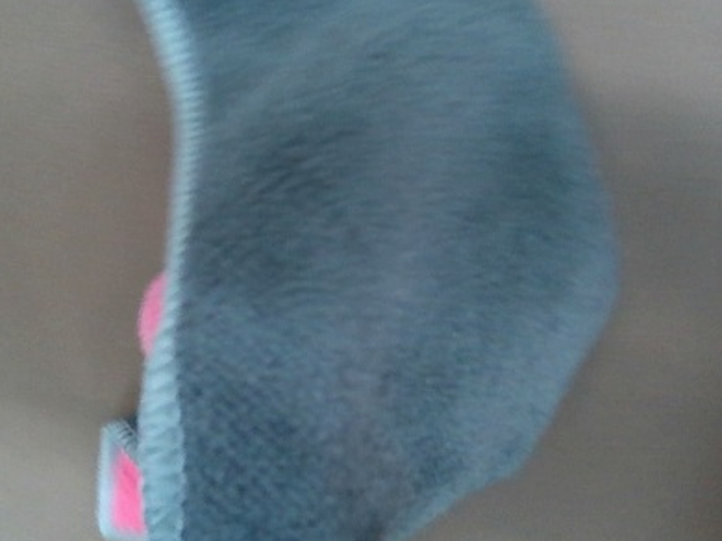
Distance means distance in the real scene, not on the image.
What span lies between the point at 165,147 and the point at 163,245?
0.087ft

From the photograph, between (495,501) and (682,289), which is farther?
(495,501)

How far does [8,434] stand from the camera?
209 millimetres

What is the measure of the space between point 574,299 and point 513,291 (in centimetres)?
2.1

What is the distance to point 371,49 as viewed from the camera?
0.163m

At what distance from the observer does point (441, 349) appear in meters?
0.156

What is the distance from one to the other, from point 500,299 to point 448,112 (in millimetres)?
45

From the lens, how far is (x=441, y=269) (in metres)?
0.163

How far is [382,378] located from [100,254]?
9.1 cm

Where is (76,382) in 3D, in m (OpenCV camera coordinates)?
(-0.083, 0.033, 0.202)

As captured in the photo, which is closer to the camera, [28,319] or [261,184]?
[261,184]

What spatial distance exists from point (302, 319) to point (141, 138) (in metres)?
0.072

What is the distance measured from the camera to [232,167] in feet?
0.505

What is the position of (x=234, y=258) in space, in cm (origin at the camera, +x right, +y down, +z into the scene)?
(-2.5, -0.2, 13.9)

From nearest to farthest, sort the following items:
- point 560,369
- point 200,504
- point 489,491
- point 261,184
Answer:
point 200,504
point 261,184
point 560,369
point 489,491

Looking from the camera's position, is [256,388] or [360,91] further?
[360,91]

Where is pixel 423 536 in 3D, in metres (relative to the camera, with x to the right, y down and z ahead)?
(0.018, 0.081, 0.222)

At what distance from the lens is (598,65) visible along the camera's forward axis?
170 mm

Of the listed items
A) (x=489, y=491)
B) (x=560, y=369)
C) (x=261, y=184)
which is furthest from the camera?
(x=489, y=491)

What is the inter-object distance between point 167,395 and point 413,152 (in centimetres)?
8.2

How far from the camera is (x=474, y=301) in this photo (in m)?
0.167

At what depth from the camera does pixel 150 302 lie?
0.133 meters

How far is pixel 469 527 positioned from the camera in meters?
0.220
